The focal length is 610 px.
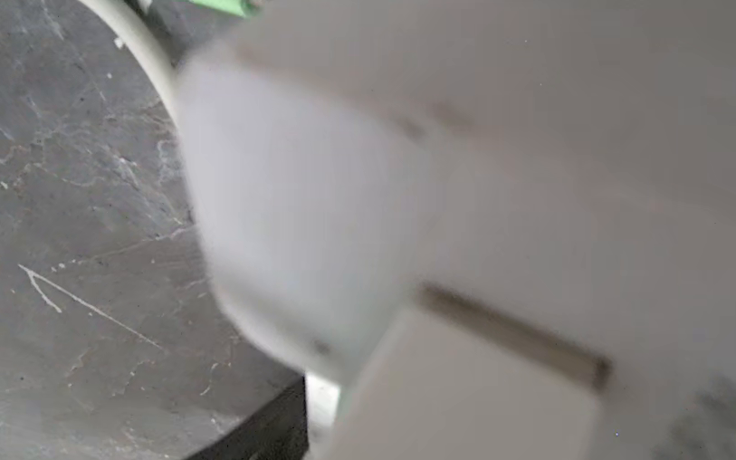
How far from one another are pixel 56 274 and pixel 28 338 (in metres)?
0.07

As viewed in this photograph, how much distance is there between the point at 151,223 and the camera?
19.8 centimetres

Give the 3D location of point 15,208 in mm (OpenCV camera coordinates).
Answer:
(-124, -6, 228)

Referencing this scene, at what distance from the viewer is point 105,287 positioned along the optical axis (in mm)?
236

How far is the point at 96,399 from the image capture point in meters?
0.31

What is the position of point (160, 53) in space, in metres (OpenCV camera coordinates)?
(-0.049, -0.039, 0.152)

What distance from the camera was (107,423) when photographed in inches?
12.93

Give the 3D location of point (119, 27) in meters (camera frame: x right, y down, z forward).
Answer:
(-0.057, -0.044, 0.149)

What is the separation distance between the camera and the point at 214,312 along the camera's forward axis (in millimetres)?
215

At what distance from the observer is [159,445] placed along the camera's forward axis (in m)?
0.32

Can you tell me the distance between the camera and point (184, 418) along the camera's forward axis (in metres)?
0.28

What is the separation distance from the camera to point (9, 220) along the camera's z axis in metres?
0.23

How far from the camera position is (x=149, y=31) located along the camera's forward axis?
0.492ft
